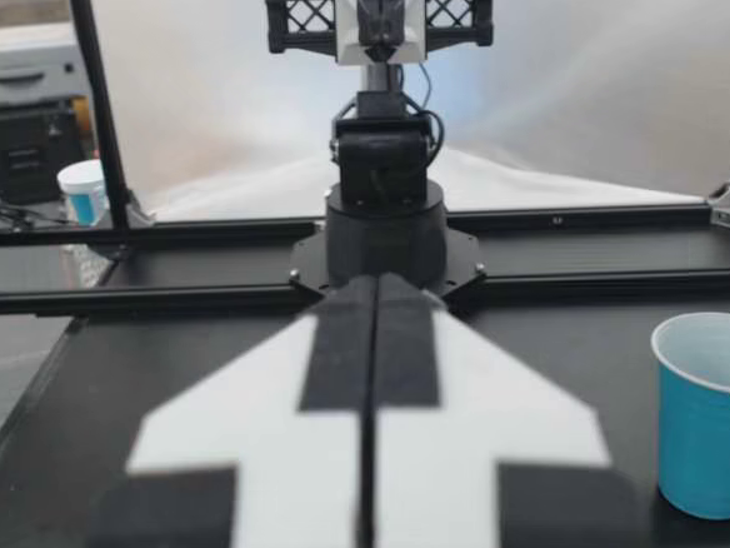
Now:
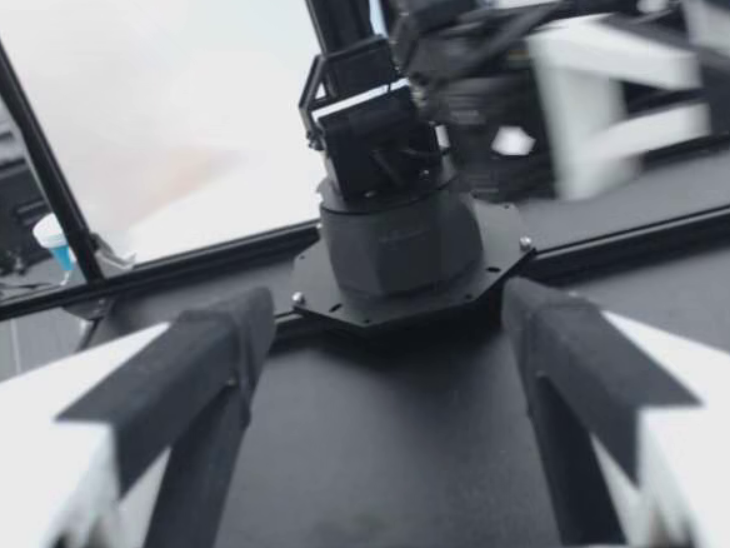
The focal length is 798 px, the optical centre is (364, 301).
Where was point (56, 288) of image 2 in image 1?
[86, 227]
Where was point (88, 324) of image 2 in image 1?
[109, 263]
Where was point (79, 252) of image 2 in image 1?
[113, 201]
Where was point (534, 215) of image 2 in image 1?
[490, 250]
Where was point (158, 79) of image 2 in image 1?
[212, 75]
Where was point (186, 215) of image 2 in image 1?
[208, 191]
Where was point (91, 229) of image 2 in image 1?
[127, 185]
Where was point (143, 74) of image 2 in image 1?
[201, 69]
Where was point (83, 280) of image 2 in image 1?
[110, 226]
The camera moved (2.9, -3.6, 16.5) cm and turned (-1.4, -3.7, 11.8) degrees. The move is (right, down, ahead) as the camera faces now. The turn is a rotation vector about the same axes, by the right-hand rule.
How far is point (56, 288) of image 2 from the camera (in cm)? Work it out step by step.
In image 1: (86, 227)
Lens distortion: small
With the camera's turn undone = (86, 227) rotated by (1.4, 3.7, -11.8) degrees = (131, 261)
Disparity in x = 131 − 56 = 75 px
Pixels from centre = 131 − 364 = -233 px
Depth = (focal length × move right − pixels from centre × move ahead) / disparity = (798 × 2.9 − (-233) × 16.5) / 75 = (2314.2 − (-3844.5)) / 75 = 6158.7 / 75 = 82.1 cm
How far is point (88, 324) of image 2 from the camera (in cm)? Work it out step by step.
In image 1: (109, 263)
Lens distortion: small
With the camera's turn undone = (109, 263) rotated by (1.4, 3.7, -11.8) degrees = (160, 291)
Disparity in x = 160 − 88 = 72 px
Pixels from centre = 160 − 364 = -204 px
Depth = (focal length × move right − pixels from centre × move ahead) / disparity = (798 × 2.9 − (-204) × 16.5) / 72 = (2314.2 − (-3366)) / 72 = 5680.2 / 72 = 78.9 cm
